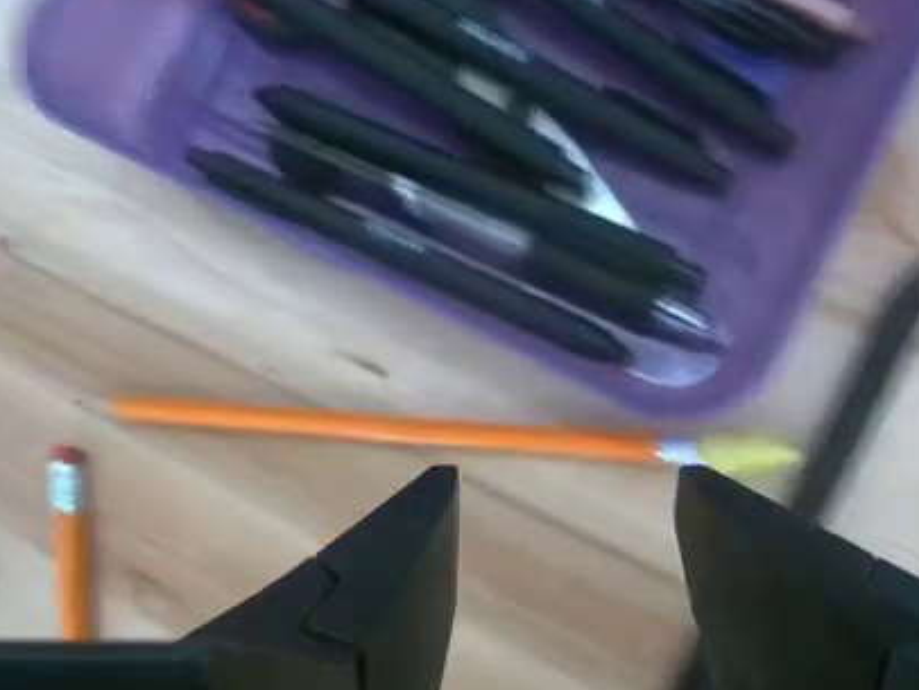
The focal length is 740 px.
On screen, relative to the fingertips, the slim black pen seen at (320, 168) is higher.
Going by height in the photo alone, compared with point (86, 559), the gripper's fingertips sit higher.
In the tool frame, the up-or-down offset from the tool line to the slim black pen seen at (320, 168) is 1.4 in up.
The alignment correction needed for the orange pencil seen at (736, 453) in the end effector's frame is 1.9 in to the right and 1.2 in down.
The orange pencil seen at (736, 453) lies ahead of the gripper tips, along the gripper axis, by 2.8 in.
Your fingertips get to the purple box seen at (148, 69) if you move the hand 4.8 in to the left, 2.5 in up and 5.9 in forward.
